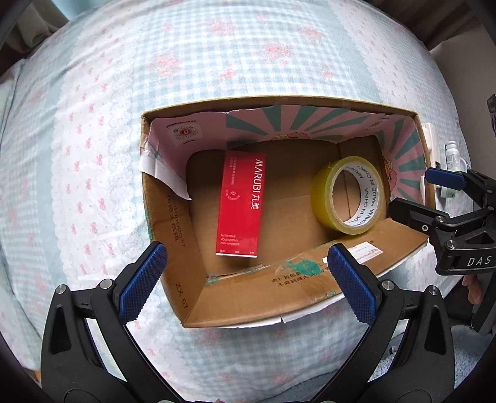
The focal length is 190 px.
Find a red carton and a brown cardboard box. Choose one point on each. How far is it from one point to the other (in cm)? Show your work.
Red carton: pixel (243, 175), depth ≈ 16.5 cm
Brown cardboard box: pixel (209, 289), depth ≈ 17.3 cm
Offset across the image ≈ 11.9 cm
Depth offset = 17.3 - 16.5 = 0.8 cm
Straight-line distance = √(offset across the image² + depth offset²) = √(11.9² + 0.8²) = 11.9 cm
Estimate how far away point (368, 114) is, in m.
0.17
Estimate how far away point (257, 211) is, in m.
0.16
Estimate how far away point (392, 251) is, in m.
0.15
